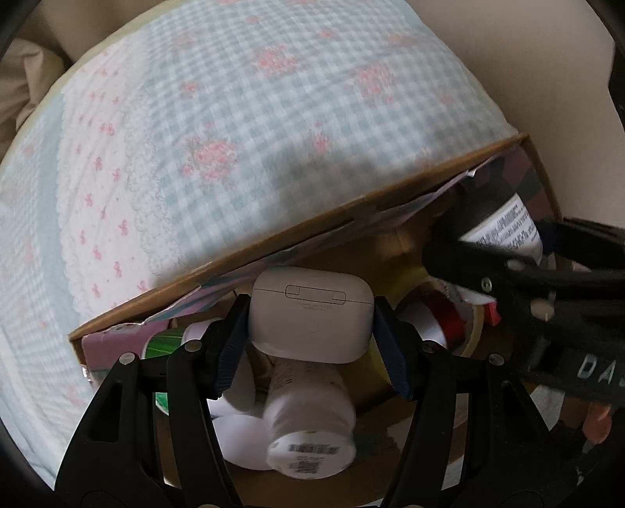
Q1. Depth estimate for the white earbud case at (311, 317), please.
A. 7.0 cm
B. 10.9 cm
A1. B. 10.9 cm

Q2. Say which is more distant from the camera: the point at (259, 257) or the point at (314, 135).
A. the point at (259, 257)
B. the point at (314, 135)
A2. B. the point at (314, 135)

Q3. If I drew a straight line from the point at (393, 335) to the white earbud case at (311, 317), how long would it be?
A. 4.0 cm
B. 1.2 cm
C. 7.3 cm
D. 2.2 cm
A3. A. 4.0 cm

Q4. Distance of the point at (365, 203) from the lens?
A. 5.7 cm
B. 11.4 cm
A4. B. 11.4 cm

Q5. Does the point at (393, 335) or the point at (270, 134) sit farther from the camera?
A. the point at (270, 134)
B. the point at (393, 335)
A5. A. the point at (270, 134)

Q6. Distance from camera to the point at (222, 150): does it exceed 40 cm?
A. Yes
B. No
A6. B. No

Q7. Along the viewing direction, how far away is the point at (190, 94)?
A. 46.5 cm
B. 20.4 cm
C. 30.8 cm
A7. B. 20.4 cm

